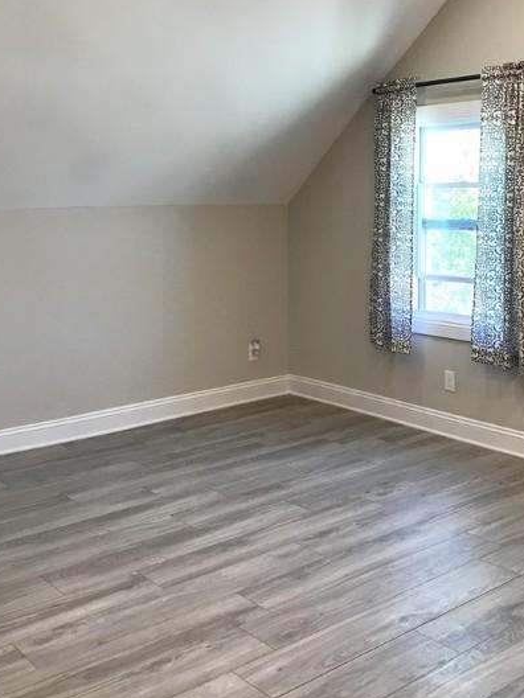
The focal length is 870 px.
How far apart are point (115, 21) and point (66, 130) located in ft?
2.30

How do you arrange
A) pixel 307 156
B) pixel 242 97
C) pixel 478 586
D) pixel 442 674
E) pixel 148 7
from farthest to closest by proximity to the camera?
pixel 307 156
pixel 242 97
pixel 148 7
pixel 478 586
pixel 442 674

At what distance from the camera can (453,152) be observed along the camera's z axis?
15.9 feet

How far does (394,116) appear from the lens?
195 inches

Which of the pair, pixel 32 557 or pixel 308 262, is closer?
pixel 32 557

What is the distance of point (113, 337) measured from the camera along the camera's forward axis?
5.19 m

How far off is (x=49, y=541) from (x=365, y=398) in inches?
97.2

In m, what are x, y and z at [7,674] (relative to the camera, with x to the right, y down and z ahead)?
(-0.77, 0.99, 2.73)

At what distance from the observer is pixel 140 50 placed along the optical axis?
405 cm

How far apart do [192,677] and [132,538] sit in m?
1.09

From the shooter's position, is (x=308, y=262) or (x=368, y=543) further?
(x=308, y=262)

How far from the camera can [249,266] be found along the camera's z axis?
582cm

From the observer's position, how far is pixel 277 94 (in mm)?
4785

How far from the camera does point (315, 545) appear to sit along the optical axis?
11.8 ft

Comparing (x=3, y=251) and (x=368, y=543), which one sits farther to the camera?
(x=3, y=251)

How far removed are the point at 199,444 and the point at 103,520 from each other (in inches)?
44.6

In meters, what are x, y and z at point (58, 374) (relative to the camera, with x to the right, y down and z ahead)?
(-1.15, 0.14, 4.99)

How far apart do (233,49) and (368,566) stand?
8.45 ft

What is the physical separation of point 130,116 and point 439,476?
2.42 meters

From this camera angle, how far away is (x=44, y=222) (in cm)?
481

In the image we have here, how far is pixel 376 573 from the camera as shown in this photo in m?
3.35

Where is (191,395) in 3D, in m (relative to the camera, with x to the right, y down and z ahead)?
(-0.45, 0.30, 5.61)

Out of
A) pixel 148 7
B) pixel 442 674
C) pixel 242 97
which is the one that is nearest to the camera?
pixel 442 674
